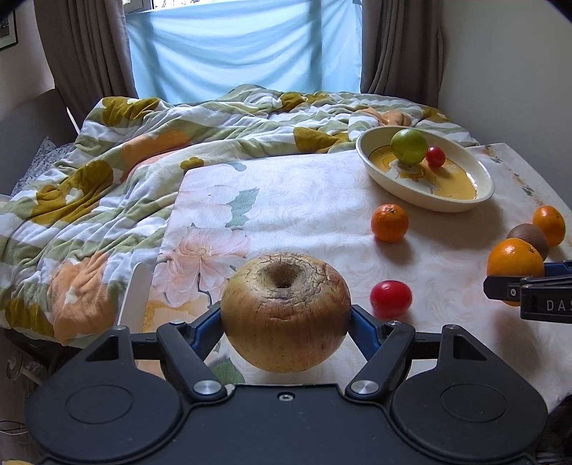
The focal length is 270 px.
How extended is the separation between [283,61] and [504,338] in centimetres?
152.0

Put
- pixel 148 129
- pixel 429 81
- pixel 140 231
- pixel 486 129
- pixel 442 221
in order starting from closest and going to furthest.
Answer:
1. pixel 442 221
2. pixel 140 231
3. pixel 148 129
4. pixel 486 129
5. pixel 429 81

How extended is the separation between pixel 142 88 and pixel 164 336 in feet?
5.28

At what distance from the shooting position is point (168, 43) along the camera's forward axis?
100.1cm

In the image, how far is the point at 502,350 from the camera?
15.7 centimetres

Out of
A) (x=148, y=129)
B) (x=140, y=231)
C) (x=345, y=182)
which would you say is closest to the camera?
(x=345, y=182)

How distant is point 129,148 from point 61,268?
42.5 centimetres

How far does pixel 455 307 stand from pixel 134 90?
155.1 cm

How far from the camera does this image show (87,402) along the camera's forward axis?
44mm

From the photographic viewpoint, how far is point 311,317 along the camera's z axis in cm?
11.2

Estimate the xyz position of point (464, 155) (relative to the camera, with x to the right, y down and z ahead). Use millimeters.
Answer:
(268, -142, 316)

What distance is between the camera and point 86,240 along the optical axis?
0.54 m

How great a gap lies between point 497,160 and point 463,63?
966mm

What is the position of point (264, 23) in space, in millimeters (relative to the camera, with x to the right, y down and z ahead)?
(-116, -1185, 1014)

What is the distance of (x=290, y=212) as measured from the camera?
0.28 m

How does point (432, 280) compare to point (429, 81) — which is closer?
point (432, 280)

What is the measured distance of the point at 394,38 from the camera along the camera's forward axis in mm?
959

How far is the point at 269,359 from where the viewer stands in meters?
0.12

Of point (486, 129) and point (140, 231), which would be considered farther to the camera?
point (486, 129)

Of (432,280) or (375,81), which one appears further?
(375,81)

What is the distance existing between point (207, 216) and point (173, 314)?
0.12 m

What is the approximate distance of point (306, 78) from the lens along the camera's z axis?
127.7 cm

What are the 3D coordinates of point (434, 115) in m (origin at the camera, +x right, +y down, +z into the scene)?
(0.663, -0.604, 0.952)
